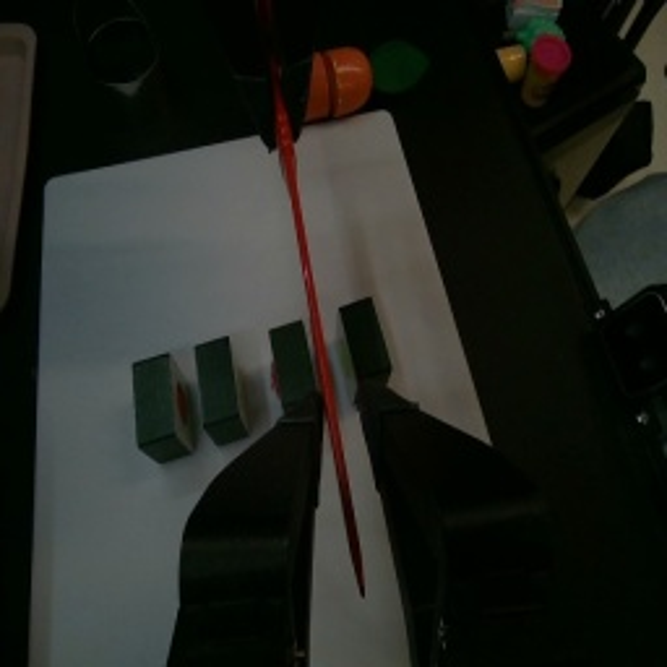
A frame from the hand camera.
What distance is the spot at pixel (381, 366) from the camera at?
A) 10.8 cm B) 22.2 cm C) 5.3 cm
B
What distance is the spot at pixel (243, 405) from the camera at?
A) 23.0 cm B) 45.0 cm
A
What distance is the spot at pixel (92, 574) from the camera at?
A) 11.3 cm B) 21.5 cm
B
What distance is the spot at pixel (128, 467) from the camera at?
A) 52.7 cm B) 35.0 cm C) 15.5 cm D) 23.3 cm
D
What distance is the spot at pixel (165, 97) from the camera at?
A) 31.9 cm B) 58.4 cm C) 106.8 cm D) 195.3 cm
A
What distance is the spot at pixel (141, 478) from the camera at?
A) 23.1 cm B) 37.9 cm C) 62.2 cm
A
